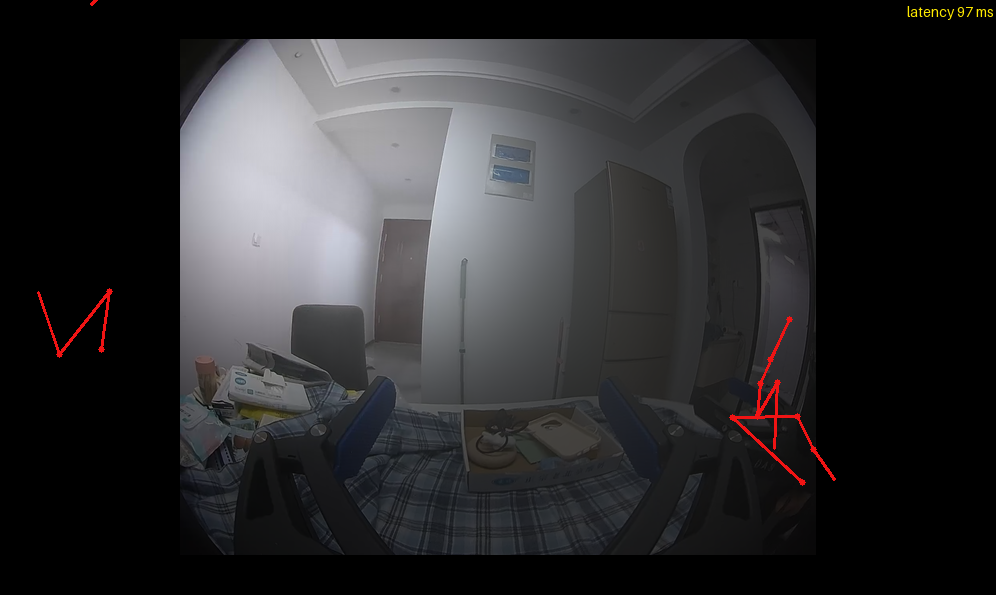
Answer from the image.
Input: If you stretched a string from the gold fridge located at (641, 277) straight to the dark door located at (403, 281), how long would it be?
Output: 3.65 metres
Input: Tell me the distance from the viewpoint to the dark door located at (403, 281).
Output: 3.89 metres
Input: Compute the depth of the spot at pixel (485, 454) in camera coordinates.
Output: 0.32 metres
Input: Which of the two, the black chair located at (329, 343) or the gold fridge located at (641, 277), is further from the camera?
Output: the gold fridge
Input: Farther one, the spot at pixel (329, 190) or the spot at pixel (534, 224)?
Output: the spot at pixel (329, 190)
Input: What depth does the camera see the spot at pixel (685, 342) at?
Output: 1.29 metres
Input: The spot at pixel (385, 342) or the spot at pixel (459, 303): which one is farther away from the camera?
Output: the spot at pixel (385, 342)
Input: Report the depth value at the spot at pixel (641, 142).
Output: 1.53 metres
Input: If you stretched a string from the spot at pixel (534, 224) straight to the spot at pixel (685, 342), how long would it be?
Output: 1.32 metres
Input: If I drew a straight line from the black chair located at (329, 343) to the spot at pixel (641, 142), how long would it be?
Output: 2.67 metres
